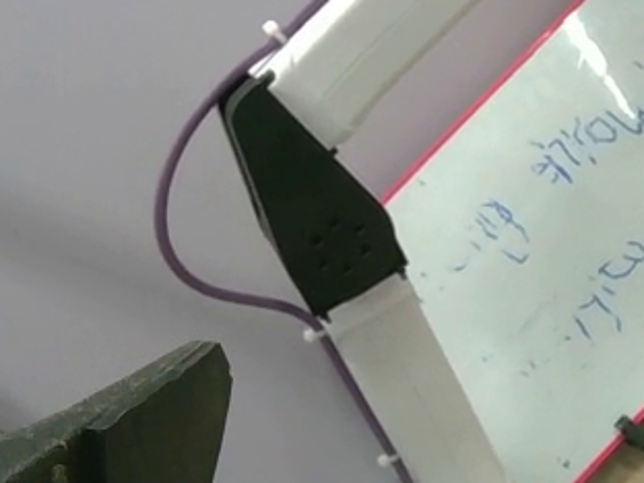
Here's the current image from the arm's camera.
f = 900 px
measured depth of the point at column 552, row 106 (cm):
78
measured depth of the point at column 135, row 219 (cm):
81
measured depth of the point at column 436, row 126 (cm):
83
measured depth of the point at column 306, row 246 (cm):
49
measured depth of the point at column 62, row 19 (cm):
75
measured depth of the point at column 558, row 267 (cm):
75
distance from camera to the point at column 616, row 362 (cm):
72
